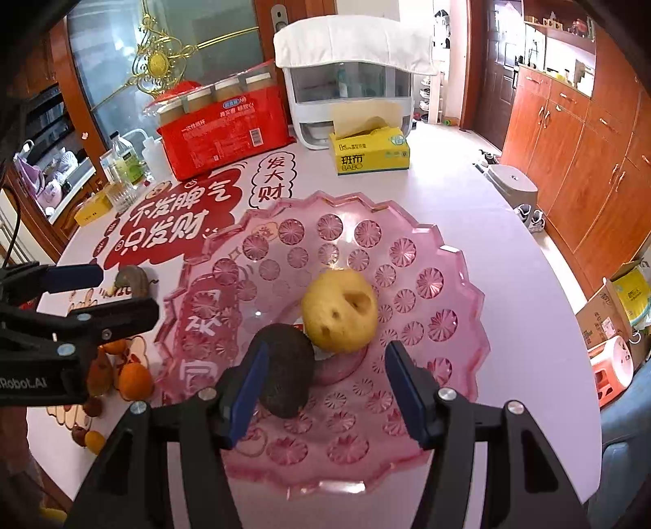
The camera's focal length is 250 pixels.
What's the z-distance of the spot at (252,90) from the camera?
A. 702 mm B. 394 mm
B.
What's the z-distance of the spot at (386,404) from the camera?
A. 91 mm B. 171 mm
B.
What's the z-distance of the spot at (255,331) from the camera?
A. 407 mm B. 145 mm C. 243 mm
C.
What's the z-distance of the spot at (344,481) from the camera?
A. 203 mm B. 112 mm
B.
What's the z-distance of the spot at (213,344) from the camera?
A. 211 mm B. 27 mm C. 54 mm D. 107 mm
A.
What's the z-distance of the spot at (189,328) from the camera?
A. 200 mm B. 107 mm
A.
